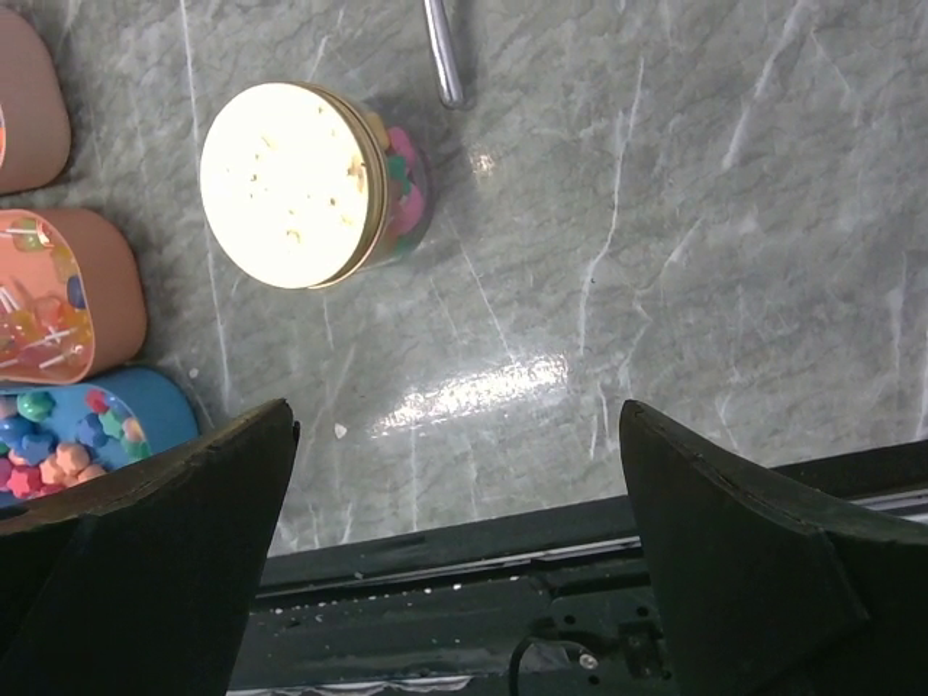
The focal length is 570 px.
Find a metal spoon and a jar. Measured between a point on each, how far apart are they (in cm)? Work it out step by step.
Metal spoon: at (440, 35), depth ≈ 24.1 cm
Jar: at (316, 195), depth ≈ 22.9 cm
Difference in the image plane ≈ 8.6 cm
Depth difference = 24.1 − 22.9 = 1.2 cm
Distance = √(difference in the image plane² + depth difference²) = √(8.6² + 1.2²) = 8.7 cm
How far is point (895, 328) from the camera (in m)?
0.236
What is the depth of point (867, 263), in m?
0.233
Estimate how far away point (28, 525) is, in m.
0.069
